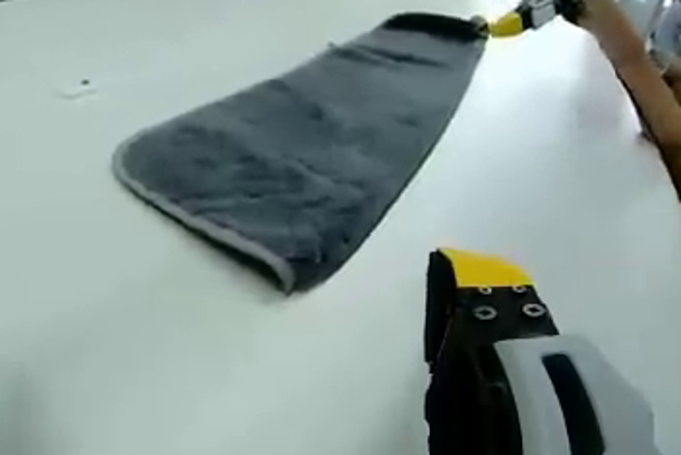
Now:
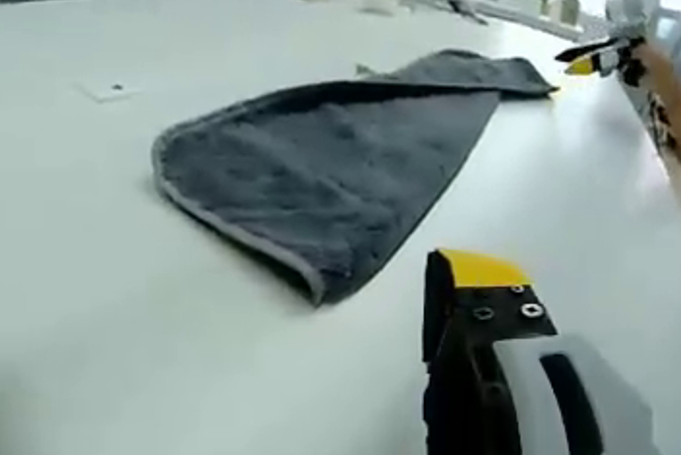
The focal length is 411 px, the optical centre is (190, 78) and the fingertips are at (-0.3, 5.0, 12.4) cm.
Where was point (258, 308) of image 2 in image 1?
[232, 300]
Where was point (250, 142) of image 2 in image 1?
[217, 129]
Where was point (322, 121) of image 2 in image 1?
[290, 102]
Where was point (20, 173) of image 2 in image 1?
out of view
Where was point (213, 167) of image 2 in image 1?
[179, 158]
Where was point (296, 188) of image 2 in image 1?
[264, 175]
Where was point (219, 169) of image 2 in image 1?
[185, 159]
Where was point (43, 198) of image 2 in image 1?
[16, 200]
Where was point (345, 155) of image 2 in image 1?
[314, 137]
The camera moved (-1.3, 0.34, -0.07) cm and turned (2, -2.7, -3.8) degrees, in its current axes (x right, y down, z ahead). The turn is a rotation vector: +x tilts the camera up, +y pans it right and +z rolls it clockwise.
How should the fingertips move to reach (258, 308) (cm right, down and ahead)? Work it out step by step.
Match in image 1: (232, 300)
Lens distortion: too large to triangulate
Estimated depth ≈ 16.5 cm
Right of the camera ≈ 3.1 cm
Down from the camera ≈ 10.5 cm
From the fingertips = (right, down, depth) − fingertips = (3.1, 10.5, 16.5) − (-0.3, 5.0, 12.4) = (3.4, 5.5, 4.1) cm
Between the fingers? no
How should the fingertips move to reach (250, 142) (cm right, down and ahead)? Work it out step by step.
Match in image 1: (217, 129)
Lens distortion: too large to triangulate
Estimated depth ≈ 30.7 cm
Right of the camera = (x − centre x) × depth ÷ focal length = (250 − 190) × 30.7 ÷ 411 = 4.5 cm
Down from the camera = (y − centre y) × depth ÷ focal length = (142 − 78) × 30.7 ÷ 411 = 4.8 cm
From the fingertips = (right, down, depth) − fingertips = (4.5, 4.8, 30.7) − (-0.3, 5.0, 12.4) = (4.8, -0.2, 18.3) cm
Between the fingers? no
